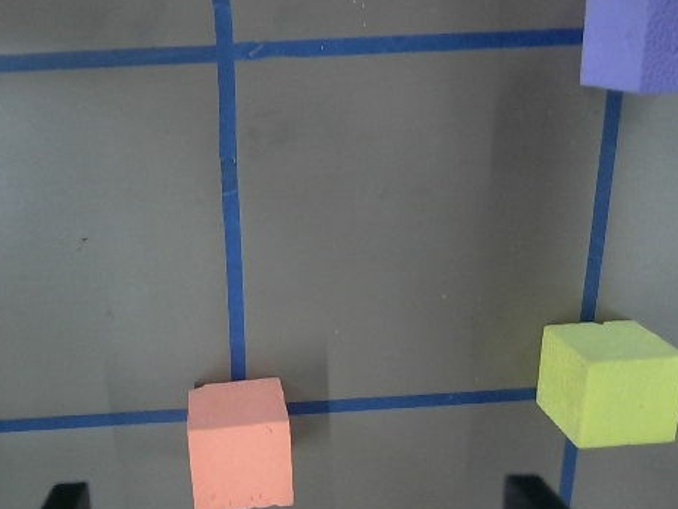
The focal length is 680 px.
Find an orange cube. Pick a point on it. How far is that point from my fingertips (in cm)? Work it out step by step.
Where the fingertips would meet: at (292, 493), depth ≈ 16.0 cm
Orange cube: at (237, 420), depth ≈ 40.7 cm
Ahead = object depth - fingertip depth = 40.7 - 16.0 = 24.7 cm
Right of the fingertips ≈ -1.5 cm
Down from the fingertips ≈ 4.5 cm
Total distance = √(ahead² + right² + down²) = √(24.7² + (-1.5)² + 4.5²) = 25.2 cm
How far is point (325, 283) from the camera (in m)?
0.441
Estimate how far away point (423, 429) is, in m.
0.475
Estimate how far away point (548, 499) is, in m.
0.131
